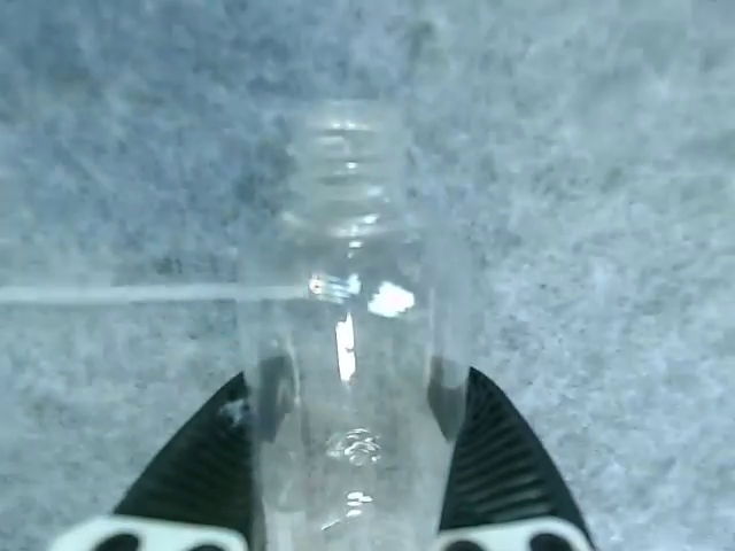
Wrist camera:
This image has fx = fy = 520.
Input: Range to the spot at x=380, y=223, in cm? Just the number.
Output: 10.0
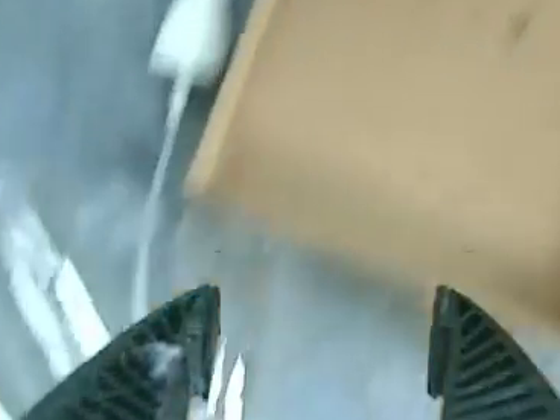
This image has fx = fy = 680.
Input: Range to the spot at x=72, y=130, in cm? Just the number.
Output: 23.6
